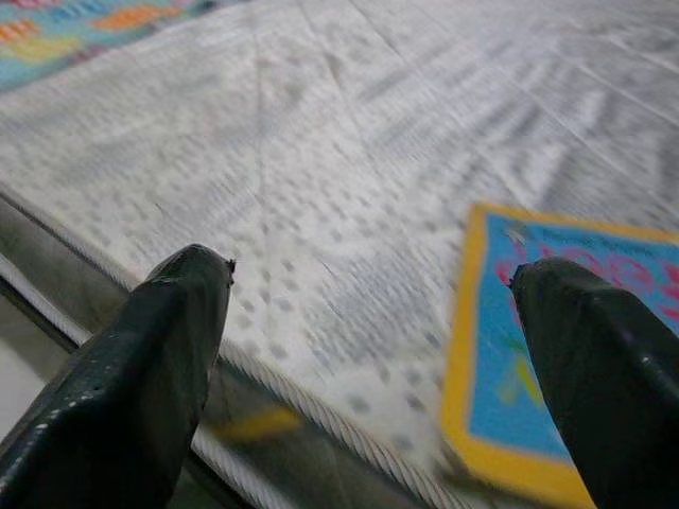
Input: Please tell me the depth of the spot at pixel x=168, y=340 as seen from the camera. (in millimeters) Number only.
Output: 66
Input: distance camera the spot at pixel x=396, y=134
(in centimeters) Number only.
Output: 42.4
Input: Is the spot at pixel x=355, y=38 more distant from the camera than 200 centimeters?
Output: No.
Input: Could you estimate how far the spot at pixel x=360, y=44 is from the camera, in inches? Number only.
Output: 25.2
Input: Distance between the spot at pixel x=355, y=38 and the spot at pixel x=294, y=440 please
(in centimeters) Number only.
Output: 61.0
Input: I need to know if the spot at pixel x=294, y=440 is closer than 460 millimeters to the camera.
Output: Yes.
